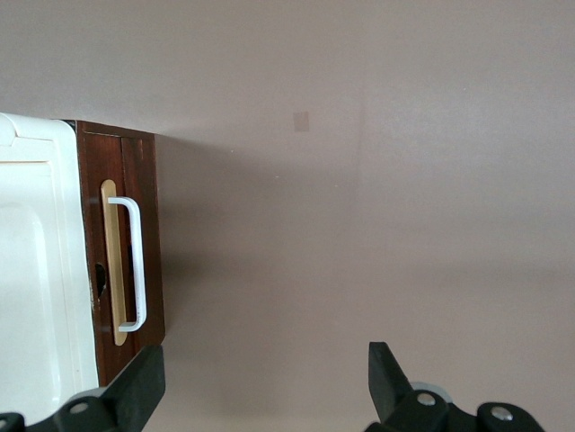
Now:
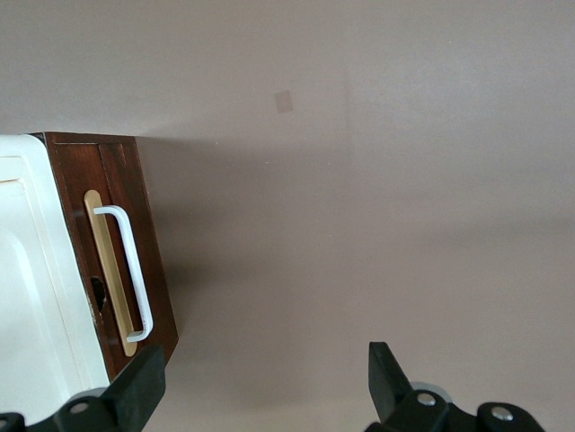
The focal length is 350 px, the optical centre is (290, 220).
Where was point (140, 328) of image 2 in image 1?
[133, 319]
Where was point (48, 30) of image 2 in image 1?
[90, 23]
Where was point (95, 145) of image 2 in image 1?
[118, 138]
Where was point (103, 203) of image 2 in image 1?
[117, 194]
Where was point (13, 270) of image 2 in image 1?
[29, 246]
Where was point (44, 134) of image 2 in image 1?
[76, 122]
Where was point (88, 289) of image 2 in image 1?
[91, 274]
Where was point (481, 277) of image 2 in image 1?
[466, 315]
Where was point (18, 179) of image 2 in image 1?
[47, 161]
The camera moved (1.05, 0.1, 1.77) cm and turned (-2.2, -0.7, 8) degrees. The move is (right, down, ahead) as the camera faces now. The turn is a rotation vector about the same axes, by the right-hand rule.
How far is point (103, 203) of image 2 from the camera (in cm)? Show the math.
Same point in image 1: (117, 194)
Lens distortion: small
With the camera's turn undone = (117, 194) rotated by (2.2, 0.7, -8) degrees = (119, 205)
Shift in x = 119 - 103 = 16 px
Pixels from centre = 119 - 290 = -171 px
Depth = (focal length · move right - pixels from centre · move ahead) / shift = (350 · 1.05 - (-171) · 1.77) / 16 = (367.5 - (-302.67)) / 16 = 670.17 / 16 = 41.9 cm
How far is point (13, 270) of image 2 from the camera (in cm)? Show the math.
Same point in image 1: (29, 246)
Lens distortion: small
With the camera's turn undone = (29, 246) rotated by (2.2, 0.7, -8) degrees = (42, 268)
Shift in x = 42 - 13 = 29 px
Pixels from centre = 42 - 290 = -248 px
Depth = (focal length · move right - pixels from centre · move ahead) / shift = (350 · 1.05 - (-248) · 1.77) / 29 = (367.5 - (-438.96)) / 29 = 806.46 / 29 = 27.8 cm
